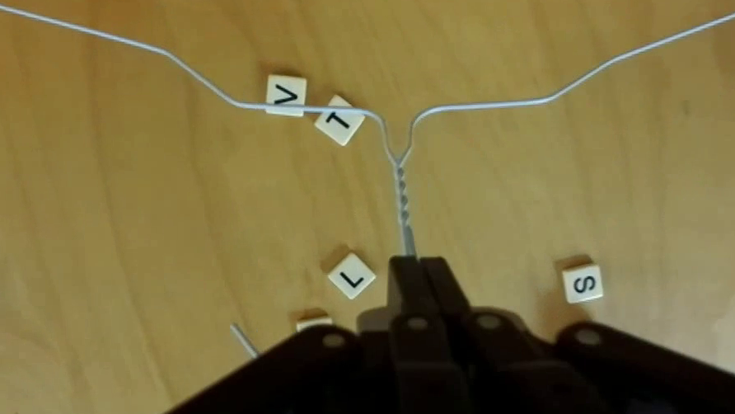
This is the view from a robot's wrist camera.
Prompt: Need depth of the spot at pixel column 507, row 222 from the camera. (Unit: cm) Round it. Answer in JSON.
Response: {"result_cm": 33}

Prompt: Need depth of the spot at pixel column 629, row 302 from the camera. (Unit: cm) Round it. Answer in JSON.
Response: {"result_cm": 34}

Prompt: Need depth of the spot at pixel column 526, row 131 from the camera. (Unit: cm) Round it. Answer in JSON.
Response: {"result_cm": 32}

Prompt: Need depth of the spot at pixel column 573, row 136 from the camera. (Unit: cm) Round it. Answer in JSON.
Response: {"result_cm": 32}

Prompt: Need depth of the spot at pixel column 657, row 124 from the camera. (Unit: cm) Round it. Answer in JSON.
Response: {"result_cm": 33}

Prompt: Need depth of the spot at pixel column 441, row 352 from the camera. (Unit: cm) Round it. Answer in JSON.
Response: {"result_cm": 12}

